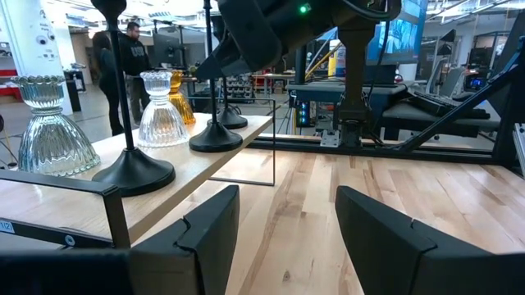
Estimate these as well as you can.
<question>is the slim black holder at (x=141, y=174) on the gripper's right side</question>
<answer>No.</answer>
<question>Tell me how much farther the gripper must advance to line up with the slim black holder at (x=141, y=174).</question>
<answer>0.12 meters.</answer>
